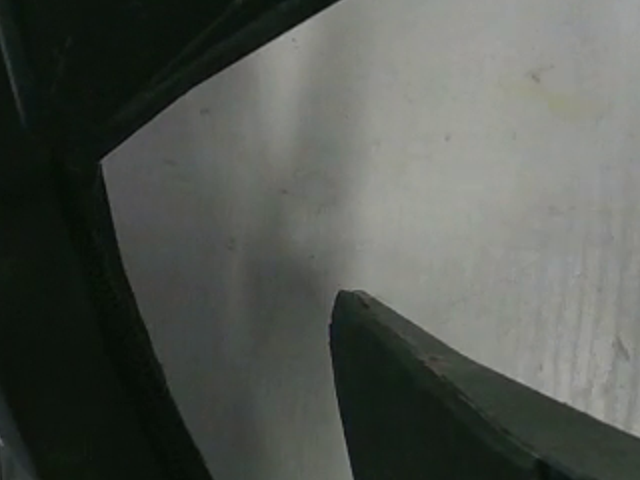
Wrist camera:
Is the surface at (411, 299) in front of the surface at (15, 303), as seen from the camera?

nope

Can you tell me which is farther away, the surface at (531, 61) or the surface at (157, 19)?

the surface at (531, 61)

Along the viewing direction, how far away is the surface at (477, 345)? No need to be exact. Spell it out.

twenty-seven centimetres

distance the surface at (531, 61) and the surface at (15, 303)
No need to be exact. Spell it out.

nineteen centimetres

Distance of the surface at (479, 311) from the lens? No need to be exact. Spell it out.

twenty-seven centimetres

